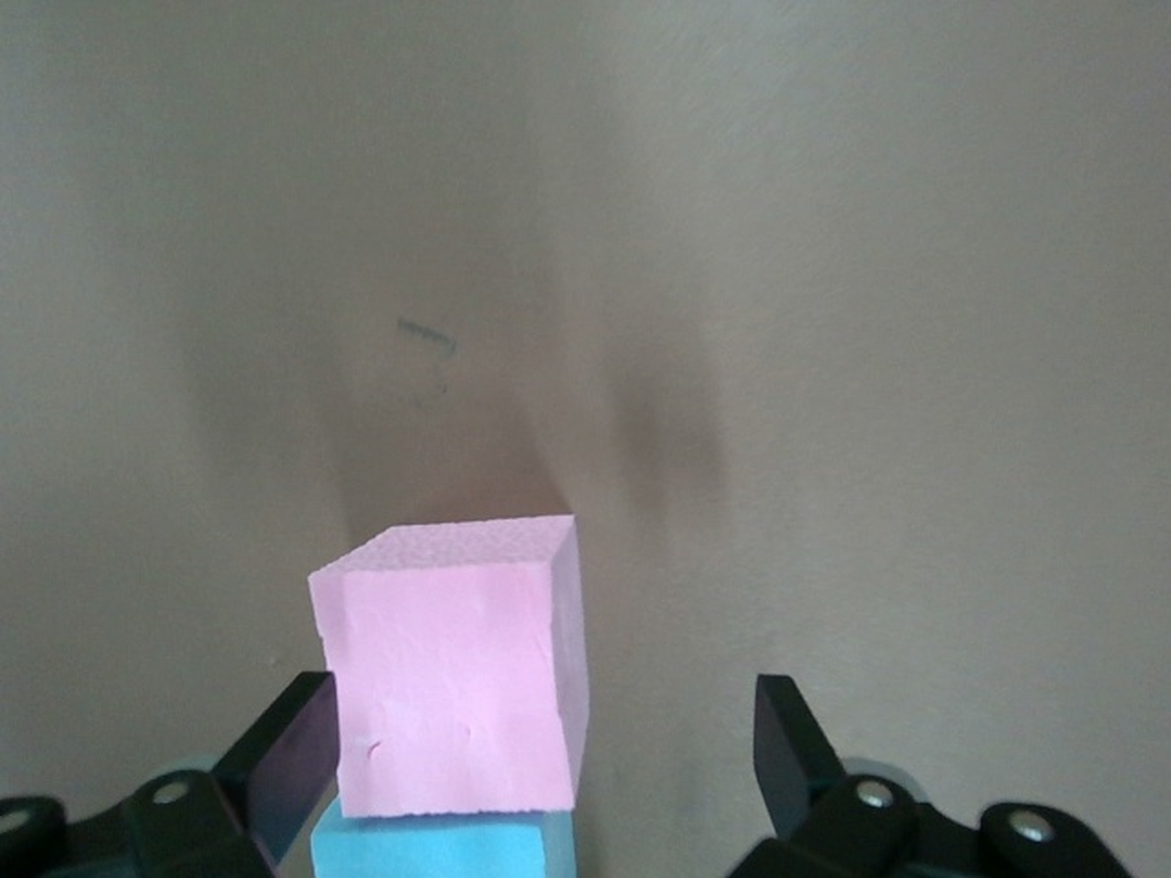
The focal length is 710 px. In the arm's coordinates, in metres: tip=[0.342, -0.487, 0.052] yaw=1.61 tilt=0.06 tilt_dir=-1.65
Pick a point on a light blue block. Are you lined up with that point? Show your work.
Light blue block: at (430, 851)
Spot straight below the gripper: (548, 707)
Gap right in the picture ≈ -0.031 m
Gap up in the picture ≈ -0.039 m
Picture right, in the arm's axes = (cos(yaw), sin(yaw)) = (cos(1.61), sin(1.61)) = (-0.039, 0.999)
Picture up, in the arm's axes = (-sin(yaw), cos(yaw)) = (-0.999, -0.039)
Move = gap right * picture right + gap up * picture up = -0.031 * (-0.039, 0.999) + (-0.039) * (-0.999, -0.039) = (0.040, -0.029) m
New position = tip + move = (0.342, -0.487) + (0.040, -0.029) = (0.382, -0.516) m
Distance to move = sqrt(0.040^2 + (-0.029)^2) = 0.049 m
Lined up (within 0.02 m)? 0.049 >= 0.02, so no
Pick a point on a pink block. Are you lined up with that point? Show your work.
Pink block: at (460, 668)
Spot straight below the gripper: (548, 707)
Gap right in the picture ≈ -0.021 m
Gap up in the picture ≈ 0.010 m
Picture right, in the arm's axes = (cos(yaw), sin(yaw)) = (cos(1.61), sin(1.61)) = (-0.039, 0.999)
Picture up, in the arm's axes = (-sin(yaw), cos(yaw)) = (-0.999, -0.039)
Move = gap right * picture right + gap up * picture up = -0.021 * (-0.039, 0.999) + 0.010 * (-0.999, -0.039) = (-0.009, -0.021) m
New position = tip + move = (0.342, -0.487) + (-0.009, -0.021) = (0.333, -0.508) m
Distance to move = sqrt((-0.009)^2 + (-0.021)^2) = 0.023 m
Lined up (within 0.02 m)? 0.023 >= 0.02, so no
